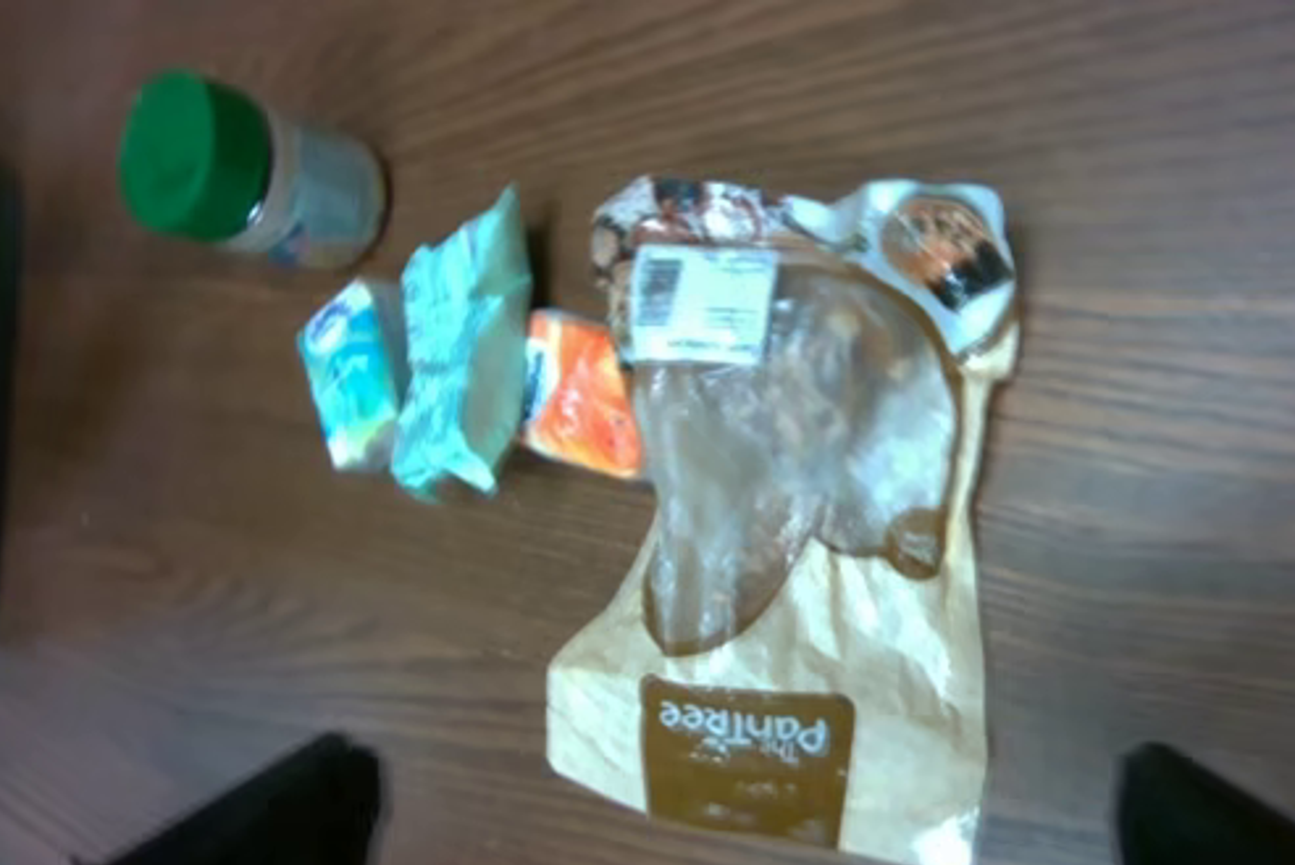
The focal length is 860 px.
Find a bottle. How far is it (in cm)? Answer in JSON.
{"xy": [250, 182], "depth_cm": 34.6}
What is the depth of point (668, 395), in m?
0.272
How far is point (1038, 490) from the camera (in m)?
0.270
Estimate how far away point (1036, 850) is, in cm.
26.8
